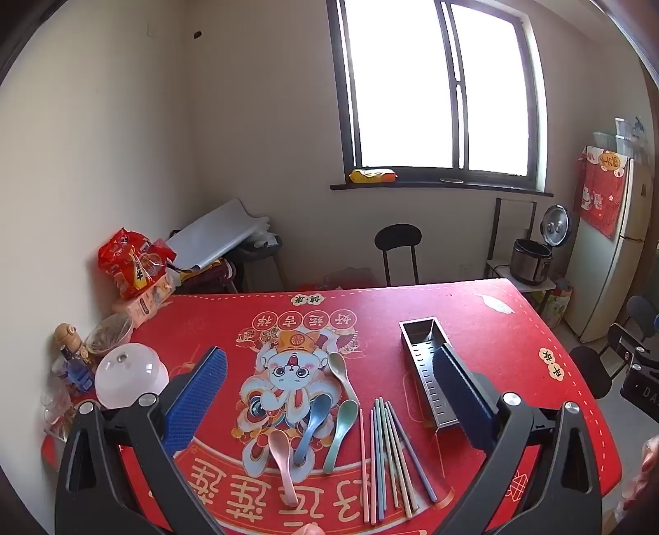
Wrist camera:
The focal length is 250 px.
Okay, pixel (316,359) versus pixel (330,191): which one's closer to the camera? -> pixel (316,359)
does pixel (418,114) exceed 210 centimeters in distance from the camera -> no
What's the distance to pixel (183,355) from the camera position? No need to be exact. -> 58 centimeters
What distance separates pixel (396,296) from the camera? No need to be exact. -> 74 centimeters
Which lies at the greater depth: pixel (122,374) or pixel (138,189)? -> pixel (138,189)
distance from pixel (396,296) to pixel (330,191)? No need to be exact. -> 82 centimeters
